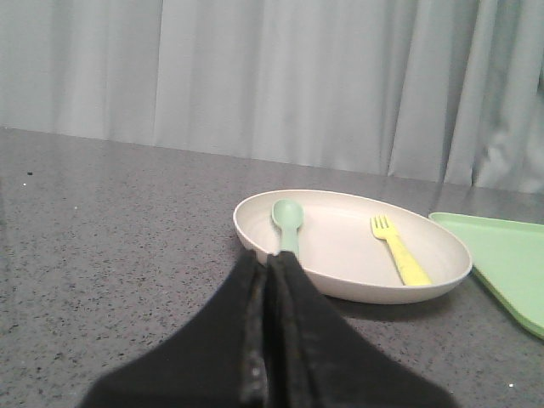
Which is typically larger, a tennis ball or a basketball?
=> A basketball is typically larger than a tennis ball.
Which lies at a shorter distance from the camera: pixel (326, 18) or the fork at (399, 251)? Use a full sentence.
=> Comparing pixel (326, 18) and the fork at (399, 251), the smaller distance from the camera belongs to the fork at (399, 251).
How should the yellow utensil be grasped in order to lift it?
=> Gently, by its handle.
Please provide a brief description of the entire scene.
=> A shallow, cream-coloured bowl rests on a speckled grey surface, holding a pale green spoon and a yellow fork. A flat green object lies to the right, and a pale, pleated curtain hangs in the background. The dark, blurred gripper is visible at the bottom of the image.
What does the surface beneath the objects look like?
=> A dark grey, speckled countertop.
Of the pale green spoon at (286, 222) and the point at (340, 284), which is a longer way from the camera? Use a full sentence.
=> From the camera's viewpoint, the farther of the pale green spoon at (286, 222) and the point at (340, 284) is the pale green spoon.
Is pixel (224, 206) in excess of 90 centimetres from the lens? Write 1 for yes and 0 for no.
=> 0
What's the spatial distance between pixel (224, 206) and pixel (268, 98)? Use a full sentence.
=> The distance separating pixel (224, 206) and pixel (268, 98) is roughly 30.3 centimetres.
